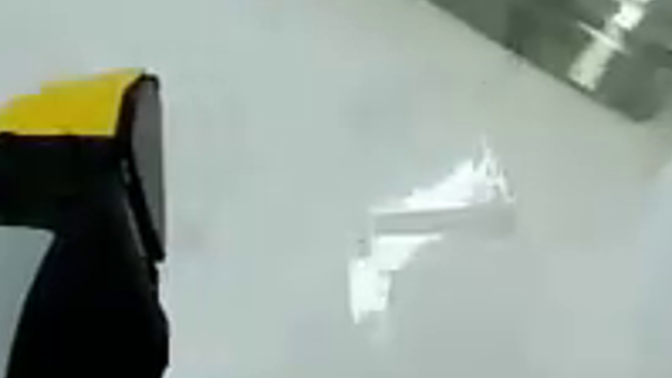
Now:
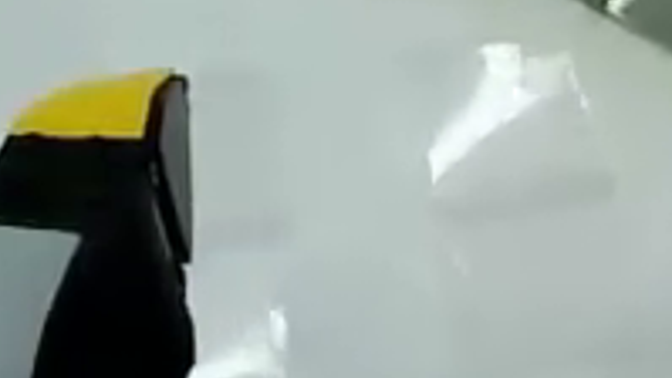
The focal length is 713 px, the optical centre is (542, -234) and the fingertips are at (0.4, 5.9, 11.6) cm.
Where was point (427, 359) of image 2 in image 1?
out of view
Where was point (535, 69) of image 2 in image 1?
[459, 112]
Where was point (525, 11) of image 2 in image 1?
[451, 56]
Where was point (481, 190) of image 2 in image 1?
[409, 229]
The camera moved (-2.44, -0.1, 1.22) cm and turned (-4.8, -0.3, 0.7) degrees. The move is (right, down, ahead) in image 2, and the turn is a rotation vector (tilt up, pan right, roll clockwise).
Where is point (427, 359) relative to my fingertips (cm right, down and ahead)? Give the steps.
Match in image 1: out of view, so can't triangulate
Depth ≈ 13.5 cm
Right of the camera ≈ -3.0 cm
Down from the camera ≈ 15.4 cm
From the fingertips = (right, down, depth) − fingertips = (-3.0, 15.4, 13.5) − (0.4, 5.9, 11.6) = (-3.4, 9.5, 1.9) cm
If I closed now, would that point be between the fingertips? no
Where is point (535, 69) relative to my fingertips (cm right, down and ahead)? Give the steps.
Match in image 1: (459, 112)
Lens distortion: too large to triangulate
Depth ≈ 21.7 cm
Right of the camera ≈ -0.2 cm
Down from the camera ≈ 9.8 cm
From the fingertips = (right, down, depth) − fingertips = (-0.2, 9.8, 21.7) − (0.4, 5.9, 11.6) = (-0.6, 3.9, 10.1) cm
If I closed now, would that point be between the fingertips? no
